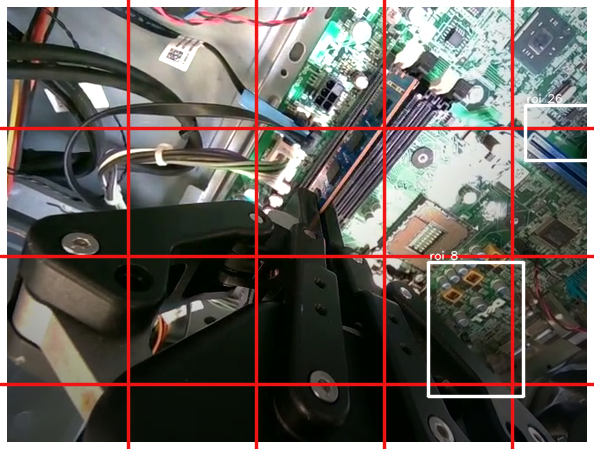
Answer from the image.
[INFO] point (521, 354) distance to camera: 0.27 m
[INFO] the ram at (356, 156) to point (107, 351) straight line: 0.15 m
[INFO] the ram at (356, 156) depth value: 0.19 m
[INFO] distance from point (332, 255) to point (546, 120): 0.15 m
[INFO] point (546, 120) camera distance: 0.18 m
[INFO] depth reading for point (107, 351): 0.06 m
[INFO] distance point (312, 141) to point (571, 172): 0.14 m
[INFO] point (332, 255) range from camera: 0.13 m
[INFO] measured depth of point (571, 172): 0.19 m
